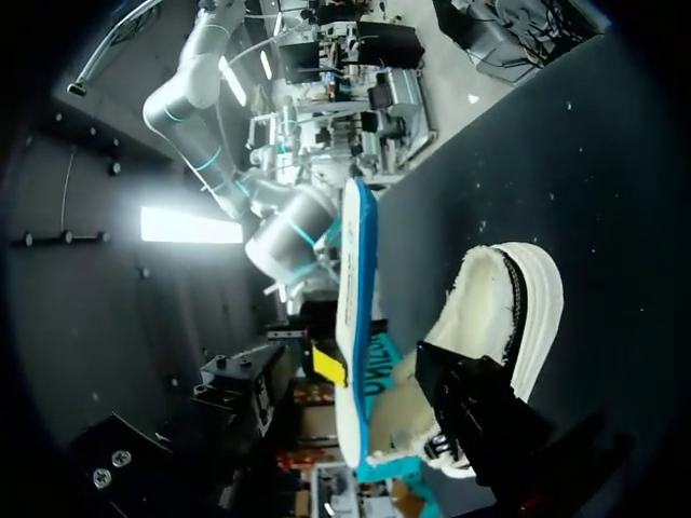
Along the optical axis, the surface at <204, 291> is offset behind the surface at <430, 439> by 2.913 meters.
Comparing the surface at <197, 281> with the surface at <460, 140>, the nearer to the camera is the surface at <460, 140>.
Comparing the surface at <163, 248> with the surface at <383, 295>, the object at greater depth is the surface at <163, 248>.
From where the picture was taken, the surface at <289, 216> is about 0.371 meters away.
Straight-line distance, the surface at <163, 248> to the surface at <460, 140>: 3.150 meters.
